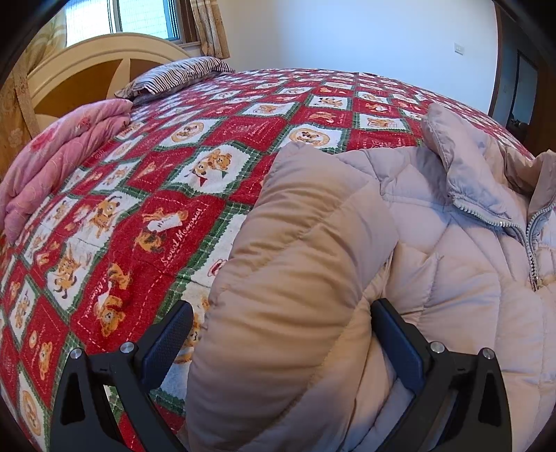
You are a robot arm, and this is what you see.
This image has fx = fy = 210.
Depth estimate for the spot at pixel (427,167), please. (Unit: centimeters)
14.5

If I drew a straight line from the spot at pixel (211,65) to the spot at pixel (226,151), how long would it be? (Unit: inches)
44.0

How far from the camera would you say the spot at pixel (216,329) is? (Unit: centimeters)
6.5

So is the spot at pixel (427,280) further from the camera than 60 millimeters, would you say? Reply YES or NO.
YES

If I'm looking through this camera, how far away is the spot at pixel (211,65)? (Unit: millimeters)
850

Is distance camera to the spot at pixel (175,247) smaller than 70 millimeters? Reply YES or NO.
NO

